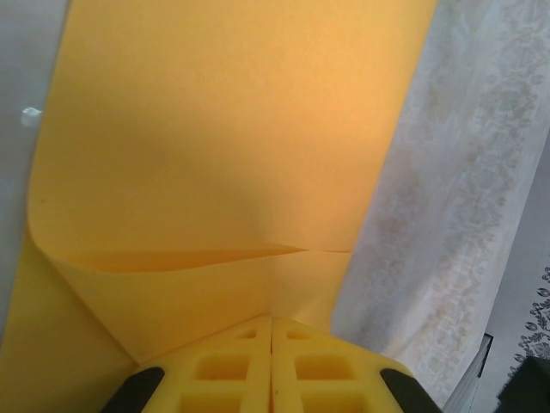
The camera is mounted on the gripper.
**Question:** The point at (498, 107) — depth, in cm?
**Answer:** 21.1 cm from the camera.

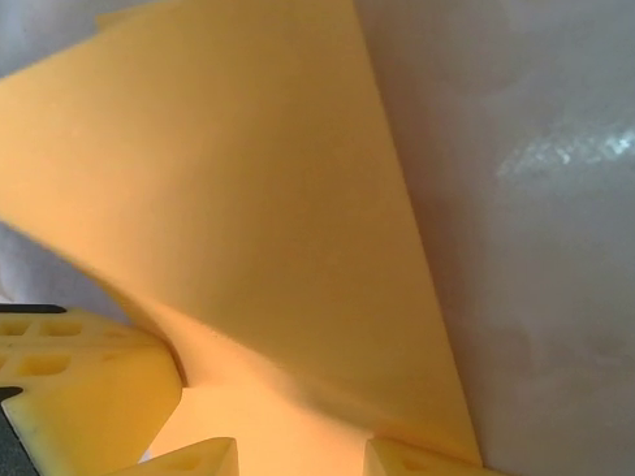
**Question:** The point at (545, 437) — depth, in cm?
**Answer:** 6.6 cm from the camera.

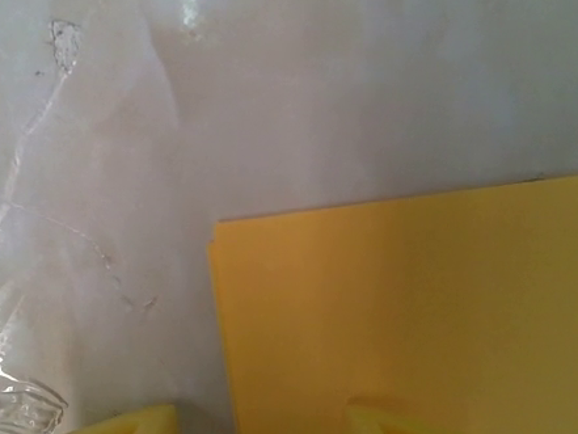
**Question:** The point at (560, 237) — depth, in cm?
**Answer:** 9.3 cm from the camera.

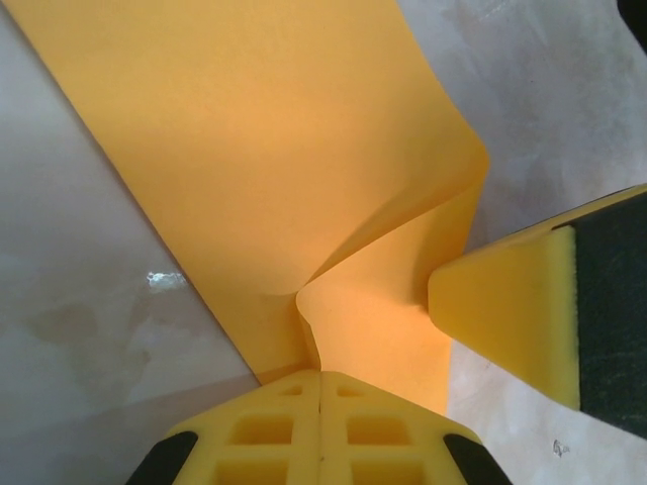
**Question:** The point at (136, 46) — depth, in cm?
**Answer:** 8.0 cm from the camera.

